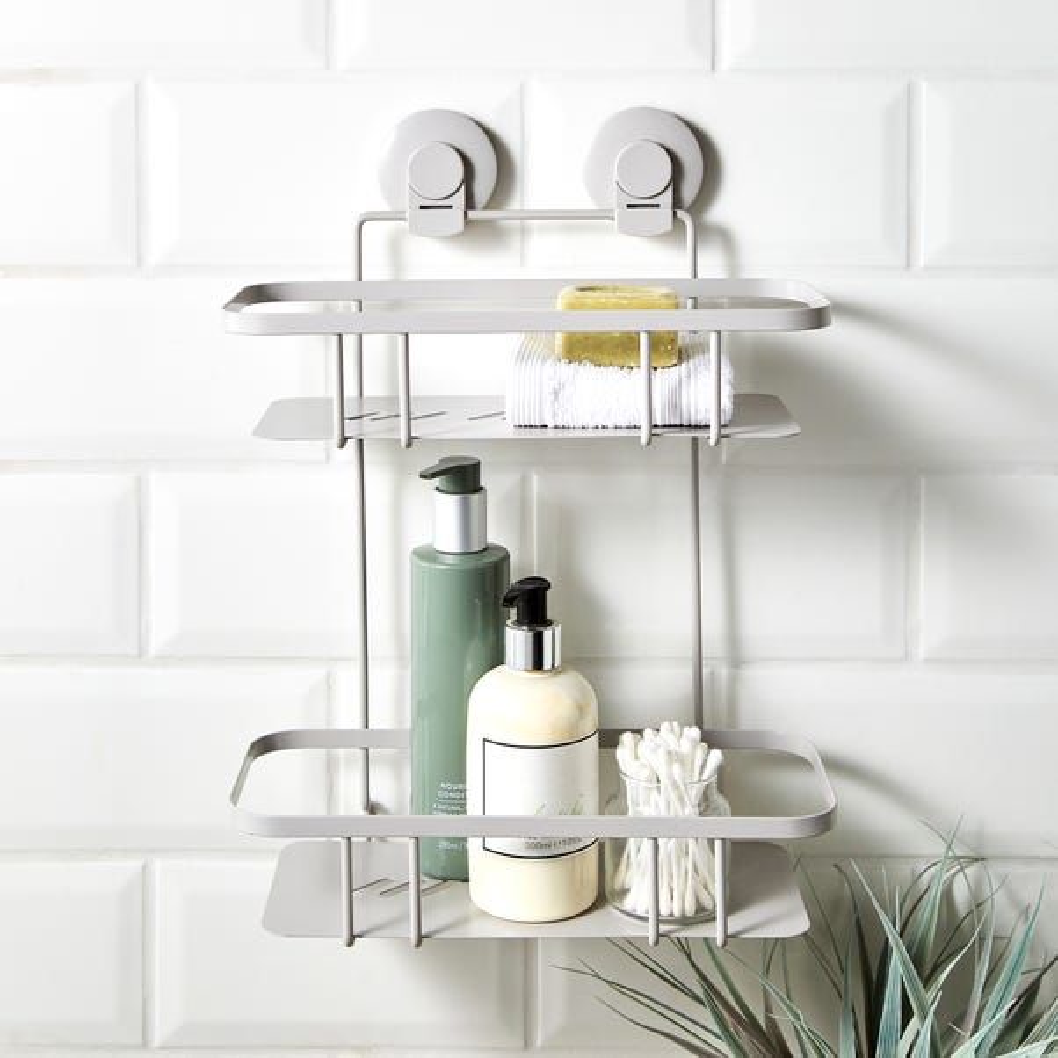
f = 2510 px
The longest side of the green pump bottle near [450, 649] is approximately 0.2 m.
The object referred to as the lower shelf basket near [422, 907] is roughly 0.3 m long.
The vector from the lower shelf basket near [422, 907] to the folded white towel near [610, 389] has a length of 0.3 m.
For the two-tier shower caddy, the width is 0.3 m.
The overall length of the cotton swab in jar works out to 0.1 m.
